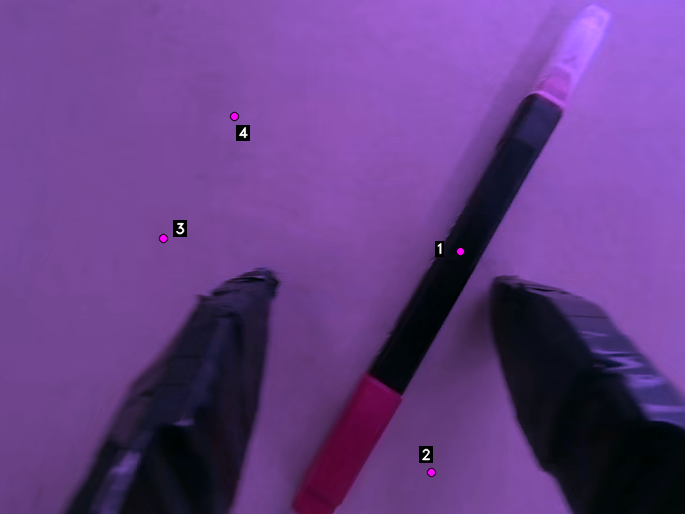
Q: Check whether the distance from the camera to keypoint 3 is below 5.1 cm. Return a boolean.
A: false
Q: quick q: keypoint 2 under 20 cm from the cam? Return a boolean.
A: true
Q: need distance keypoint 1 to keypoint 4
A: around 6.4 cm
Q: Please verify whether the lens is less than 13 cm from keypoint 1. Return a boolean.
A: true
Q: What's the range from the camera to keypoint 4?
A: around 10.4 cm
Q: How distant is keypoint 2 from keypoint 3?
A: around 8.4 cm
